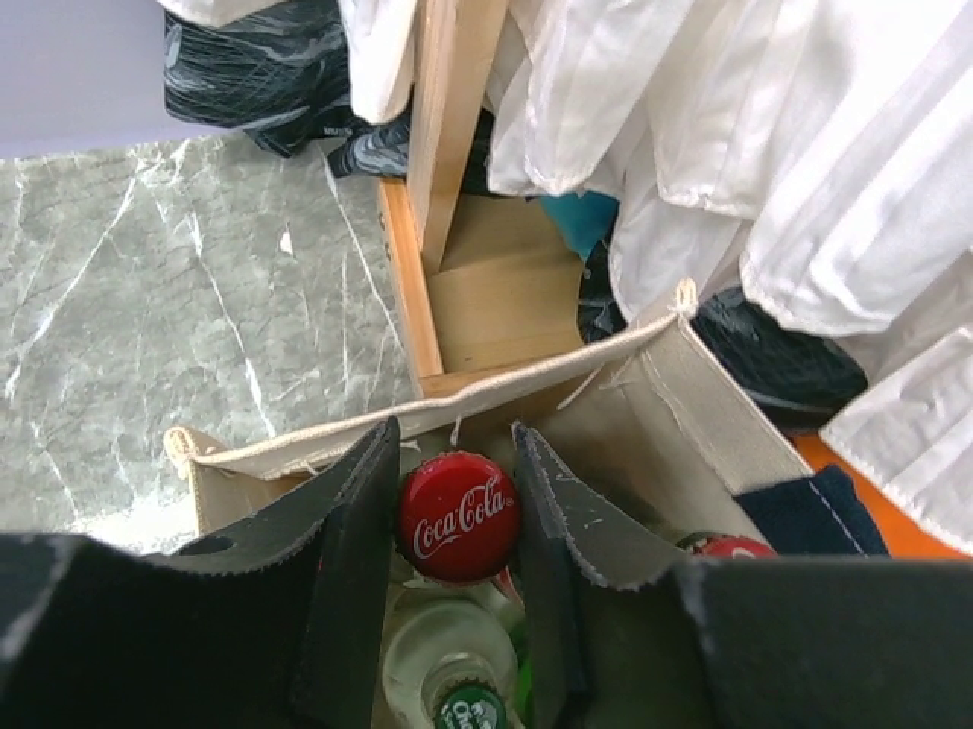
Compared with the spot now at the image centre, does the canvas bag @ x=640, y=409 slip out of the picture later or earlier when the camera turns right?
Later.
After a horizontal flip (left swapped with right), which half of the image would the part of the canvas bag @ x=640, y=409 be in, left or right?
Left.
